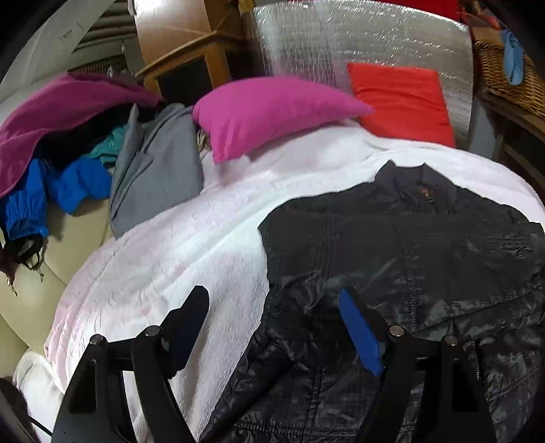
When the pink pillow at (273,112) and the red cushion at (402,98) are compared by camera distance, the farther is the red cushion.
When the white blanket at (176,252) and the point at (313,98) are compared by distance to the camera, the closer is the white blanket at (176,252).
The estimated depth of the point at (273,121) from the camera is 14.3 inches.
Checking the point at (278,334) against the point at (380,83), the one with less depth is the point at (278,334).
Checking the point at (274,385) against the point at (241,91), the one with less depth is the point at (274,385).
From the viewpoint of this photo, the point at (241,365) is 5.8 inches away.
The Euclidean distance from the point at (241,365) to the red cushion at (402,98) measures 33.6 inches.
